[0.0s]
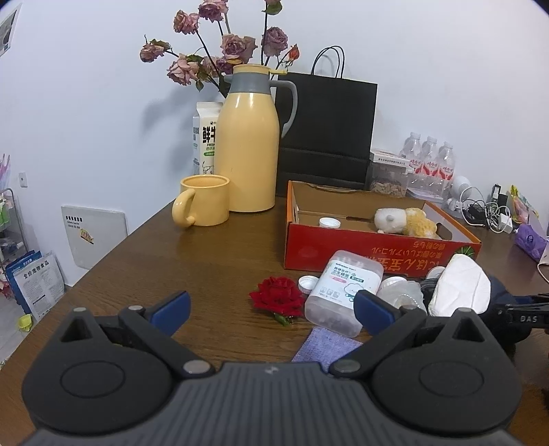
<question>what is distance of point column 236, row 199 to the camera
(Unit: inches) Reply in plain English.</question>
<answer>Measured from the camera, point column 236, row 199 is 20.2 in away.</answer>
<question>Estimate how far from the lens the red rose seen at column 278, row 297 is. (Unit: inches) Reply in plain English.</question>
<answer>The red rose seen at column 278, row 297 has a depth from the camera of 10.0 in.</answer>
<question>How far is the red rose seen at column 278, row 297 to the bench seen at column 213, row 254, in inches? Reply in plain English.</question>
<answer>Measured in 3D, the distance from the red rose seen at column 278, row 297 to the bench seen at column 213, row 254 is 6.2 in.</answer>
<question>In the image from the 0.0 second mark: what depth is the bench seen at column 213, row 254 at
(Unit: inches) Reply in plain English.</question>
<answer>The camera sees the bench seen at column 213, row 254 at a depth of 14.8 in.</answer>
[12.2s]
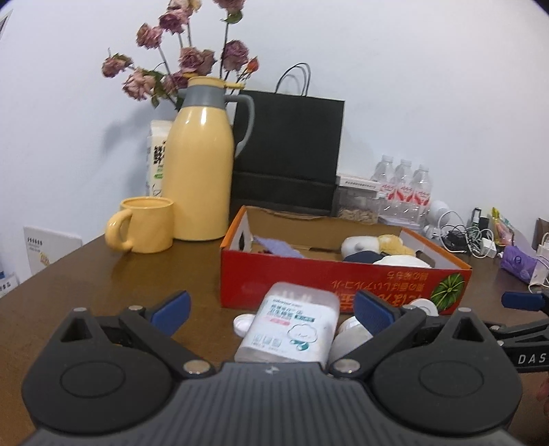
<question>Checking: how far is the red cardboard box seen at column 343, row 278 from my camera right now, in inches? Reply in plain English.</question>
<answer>Judging by eye, the red cardboard box seen at column 343, row 278 is 10.1 in from the camera.</answer>
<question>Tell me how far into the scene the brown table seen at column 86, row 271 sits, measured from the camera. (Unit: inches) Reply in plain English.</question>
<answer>The camera sees the brown table seen at column 86, row 271 at a depth of 11.2 in.</answer>
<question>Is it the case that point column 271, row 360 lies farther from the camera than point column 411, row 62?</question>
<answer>no</answer>
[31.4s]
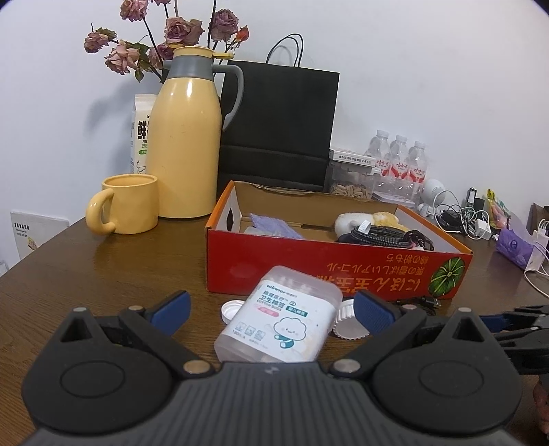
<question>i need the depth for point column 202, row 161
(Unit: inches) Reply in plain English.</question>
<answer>Looking through the camera, point column 202, row 161 is about 16.3 in away.</answer>
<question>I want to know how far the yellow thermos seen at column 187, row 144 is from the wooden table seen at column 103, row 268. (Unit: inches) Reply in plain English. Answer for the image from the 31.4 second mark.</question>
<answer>The distance from the yellow thermos seen at column 187, row 144 to the wooden table seen at column 103, row 268 is 9.2 in.</answer>
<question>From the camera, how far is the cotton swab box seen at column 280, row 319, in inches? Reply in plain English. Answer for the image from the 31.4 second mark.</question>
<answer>The cotton swab box seen at column 280, row 319 has a depth from the camera of 6.2 in.</answer>
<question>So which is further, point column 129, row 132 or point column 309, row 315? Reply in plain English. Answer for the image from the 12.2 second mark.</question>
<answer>Measured from the camera, the farther of point column 129, row 132 and point column 309, row 315 is point column 129, row 132.</answer>
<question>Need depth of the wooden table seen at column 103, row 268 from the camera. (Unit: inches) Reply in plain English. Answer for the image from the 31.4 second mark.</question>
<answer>Relative to the camera, the wooden table seen at column 103, row 268 sits at a depth of 10.0 in.</answer>
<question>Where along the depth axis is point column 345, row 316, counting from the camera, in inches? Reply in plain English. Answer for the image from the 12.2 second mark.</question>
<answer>The range from the camera to point column 345, row 316 is 10.7 in.</answer>
